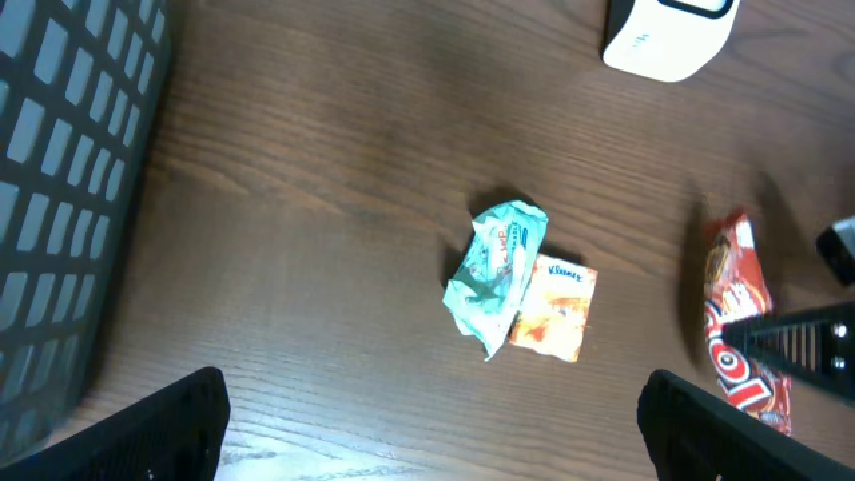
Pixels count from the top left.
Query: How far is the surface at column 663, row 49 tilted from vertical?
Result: ~4 degrees.
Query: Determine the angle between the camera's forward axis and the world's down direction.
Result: ~12 degrees.
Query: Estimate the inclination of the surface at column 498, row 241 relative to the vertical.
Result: ~60 degrees.
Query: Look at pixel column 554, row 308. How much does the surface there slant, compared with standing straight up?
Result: ~83 degrees.
